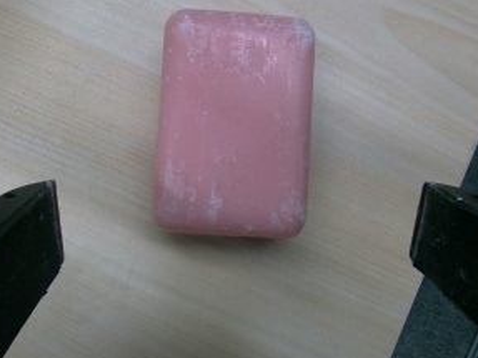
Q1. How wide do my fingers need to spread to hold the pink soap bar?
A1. 5 cm

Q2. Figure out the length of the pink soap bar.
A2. 7 cm

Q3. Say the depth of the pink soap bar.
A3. 12 cm

